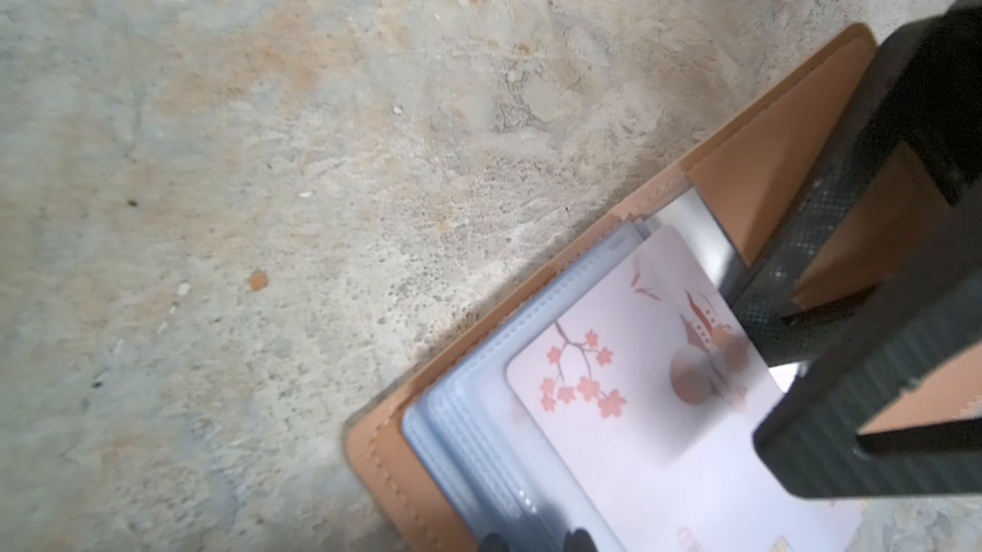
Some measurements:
Query: which way to nudge the arm for the pink card seen at (643, 384), left or right
Result: Right.
Query: 6 centimetres forward along the gripper axis — would that still leave it short of the pink card seen at (643, 384)? Return a boolean.
Result: False
